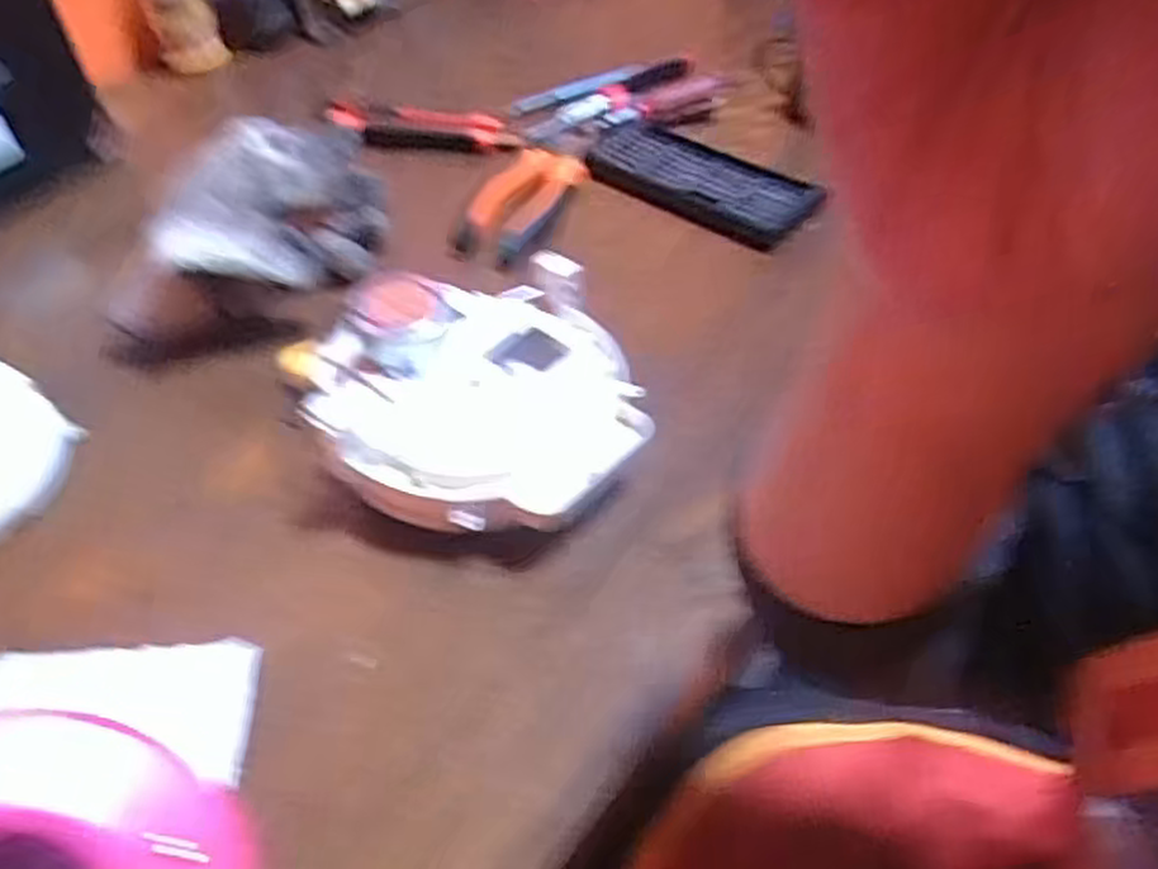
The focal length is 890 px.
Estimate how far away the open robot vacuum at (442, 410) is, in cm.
43.2
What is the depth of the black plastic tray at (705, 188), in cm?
58.2
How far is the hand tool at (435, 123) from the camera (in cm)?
64.5
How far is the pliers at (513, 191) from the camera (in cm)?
59.5
